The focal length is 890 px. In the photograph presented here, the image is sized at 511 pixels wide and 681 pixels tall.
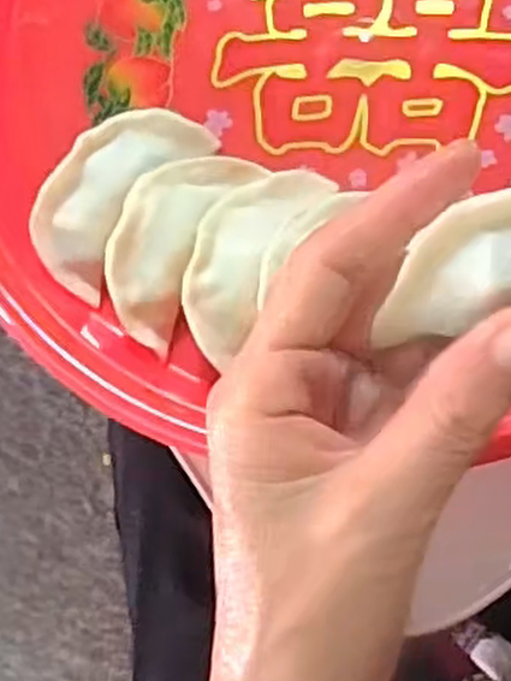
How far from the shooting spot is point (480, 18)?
32.7cm

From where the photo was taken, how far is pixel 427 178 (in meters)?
0.213

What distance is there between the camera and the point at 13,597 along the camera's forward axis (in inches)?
41.09

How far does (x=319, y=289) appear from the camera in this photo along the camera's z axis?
0.214 m

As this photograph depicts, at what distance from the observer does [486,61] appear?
0.323 meters

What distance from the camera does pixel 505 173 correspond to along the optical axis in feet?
1.039

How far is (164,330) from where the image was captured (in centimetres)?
32.4

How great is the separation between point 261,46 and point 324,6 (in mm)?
28

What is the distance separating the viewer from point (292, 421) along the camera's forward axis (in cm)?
21.3

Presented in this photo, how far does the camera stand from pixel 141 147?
32.8 centimetres

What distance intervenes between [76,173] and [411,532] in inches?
7.54

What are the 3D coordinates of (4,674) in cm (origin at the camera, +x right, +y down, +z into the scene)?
(-27.0, 36.6, 102.8)

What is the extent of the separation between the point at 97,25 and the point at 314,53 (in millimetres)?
85

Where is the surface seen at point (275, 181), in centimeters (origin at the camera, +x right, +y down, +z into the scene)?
(0.8, -5.7, 32.1)

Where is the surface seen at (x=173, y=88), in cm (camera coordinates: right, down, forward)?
(-3.0, -9.6, 34.5)
